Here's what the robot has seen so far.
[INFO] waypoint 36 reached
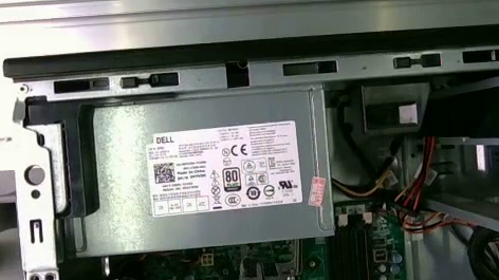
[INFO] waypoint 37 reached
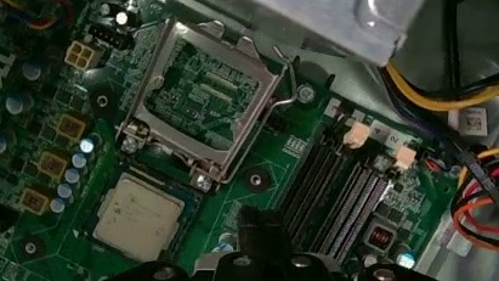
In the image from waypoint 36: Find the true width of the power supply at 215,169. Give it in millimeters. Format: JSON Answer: {"answer_mm": 76}
